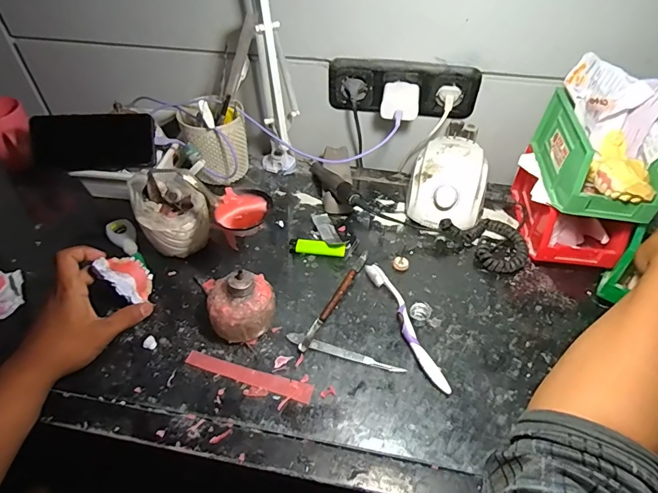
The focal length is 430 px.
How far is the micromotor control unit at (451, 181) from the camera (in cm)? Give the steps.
Edge pixels: (458, 120), (458, 228)
Real size across the view ~ 16.2 cm
Size in the image = 228 - 120 = 108 px
Distance = focal length * real size / size in the image = 430 * 16.2 / 108 = 64.5 cm
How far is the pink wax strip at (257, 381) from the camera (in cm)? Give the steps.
Edge pixels: (189, 354), (312, 395)
Real size across the view ~ 14.2 cm
Size in the image = sqrt((312 - 189)**2 + (395 - 354)**2) = 130 px
Distance = focal length * real size / size in the image = 430 * 14.2 / 130 = 47.0 cm
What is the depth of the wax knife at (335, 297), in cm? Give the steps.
Edge pixels: (367, 252), (299, 351)
Real size across the view ~ 15.2 cm
Size in the image = sqrt((367 - 299)**2 + (351 - 252)**2) = 120 px
Distance = focal length * real size / size in the image = 430 * 15.2 / 120 = 54.5 cm
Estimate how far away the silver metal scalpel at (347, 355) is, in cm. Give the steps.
Edge pixels: (285, 335), (405, 372)
Real size across the view ~ 14.3 cm
Size in the image = sqrt((405 - 285)**2 + (372 - 335)**2) = 126 px
Distance = focal length * real size / size in the image = 430 * 14.3 / 126 = 48.8 cm
